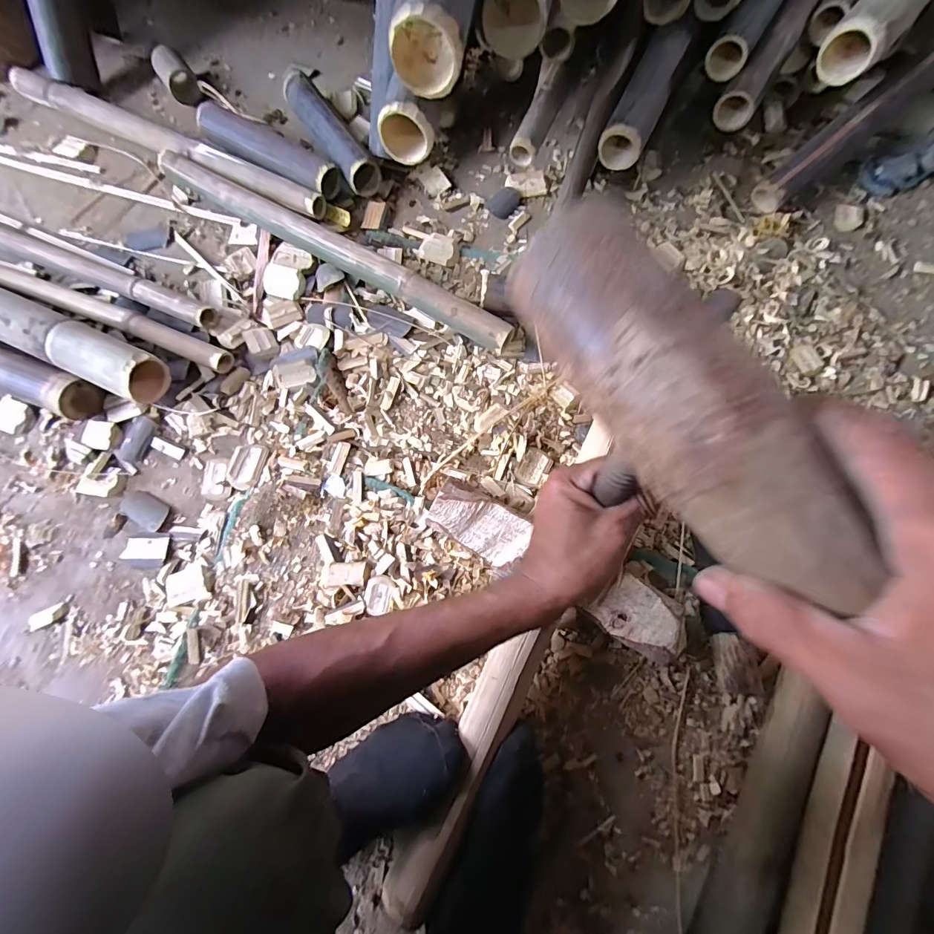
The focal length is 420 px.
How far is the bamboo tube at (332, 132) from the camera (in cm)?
70.5
